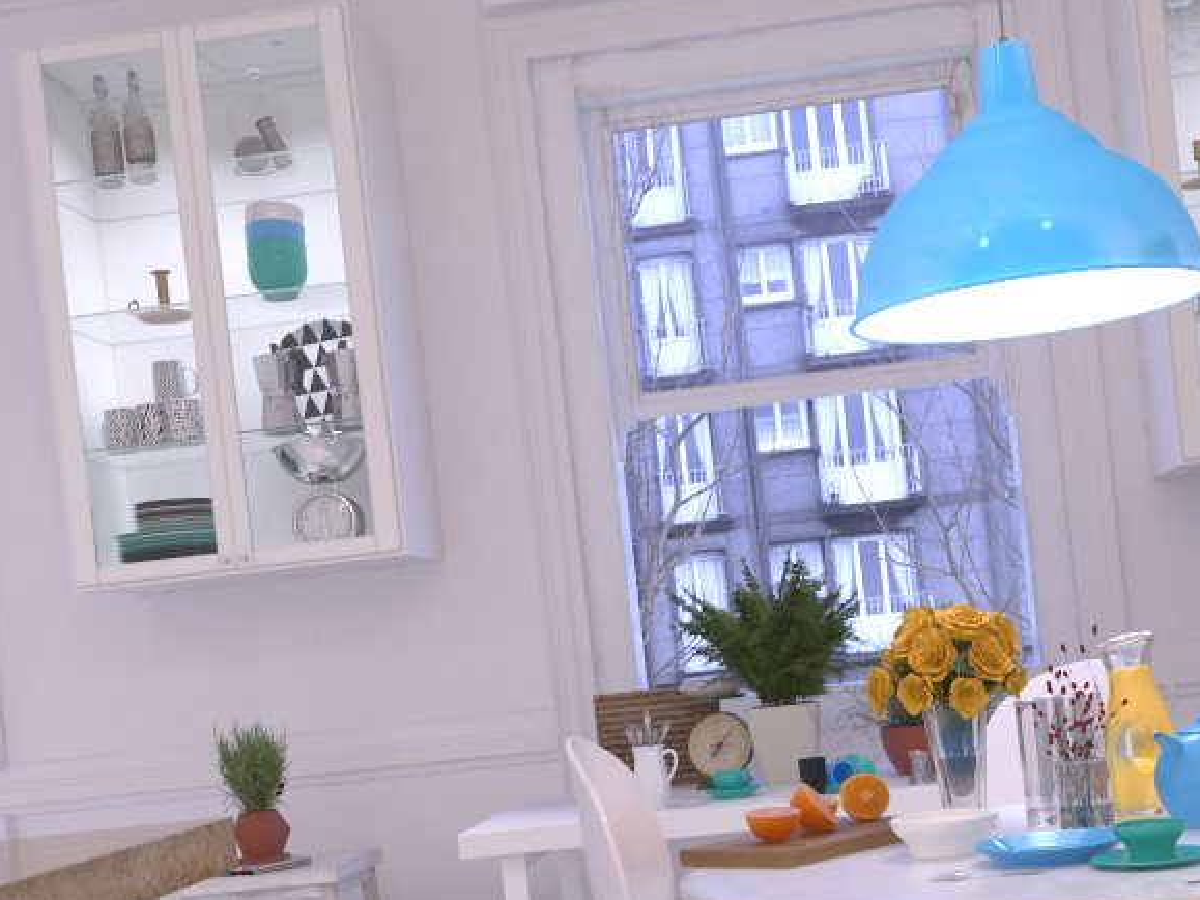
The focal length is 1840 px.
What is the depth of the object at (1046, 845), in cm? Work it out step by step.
Endpoints: (975, 850), (1117, 836)
Real size ≈ 18.1 cm
Size in the image = √((1117 - 975)² + (850 - 836)²) = 143 px
Distance from the camera = focal length × real size / size in the image = 1840 × 18.1 / 143 = 232.9 cm
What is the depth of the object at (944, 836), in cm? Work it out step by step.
Endpoints: (890, 825), (997, 819)
Real size ≈ 14.5 cm
Size in the image = √((997 - 890)² + (825 - 819)²) = 107 px
Distance from the camera = focal length × real size / size in the image = 1840 × 14.5 / 107 = 249.3 cm
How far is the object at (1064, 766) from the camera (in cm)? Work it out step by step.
Endpoints: (1066, 688), (1080, 828)
Real size ≈ 20.7 cm
Size in the image = √((1080 - 1066)² + (828 - 688)²) = 141 px
Distance from the camera = focal length × real size / size in the image = 1840 × 20.7 / 141 = 270.1 cm
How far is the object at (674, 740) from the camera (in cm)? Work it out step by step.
Endpoints: (594, 712), (719, 712)
Real size ≈ 29.8 cm
Size in the image = 719 - 594 = 125 px
Distance from the camera = focal length × real size / size in the image = 1840 × 29.8 / 125 = 438.7 cm
